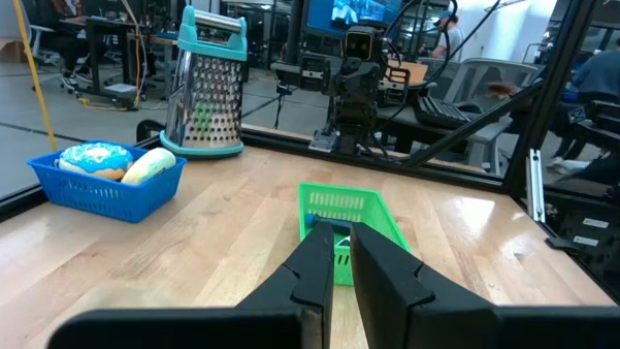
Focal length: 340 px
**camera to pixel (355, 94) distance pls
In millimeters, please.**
534

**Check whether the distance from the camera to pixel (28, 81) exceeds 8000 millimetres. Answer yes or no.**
No

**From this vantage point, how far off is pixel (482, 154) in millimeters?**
986

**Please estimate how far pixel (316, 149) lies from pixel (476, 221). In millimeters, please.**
351

